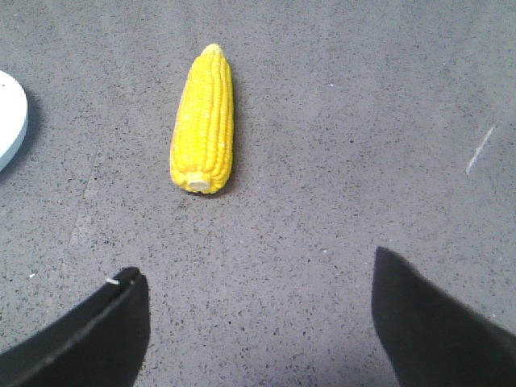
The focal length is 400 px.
Which way is the corn located at <201, 148> from the gripper, left or right?
Answer: left
So how far away from us is the corn located at <201, 148> in this picture? I need it in cm.
Answer: 31.6
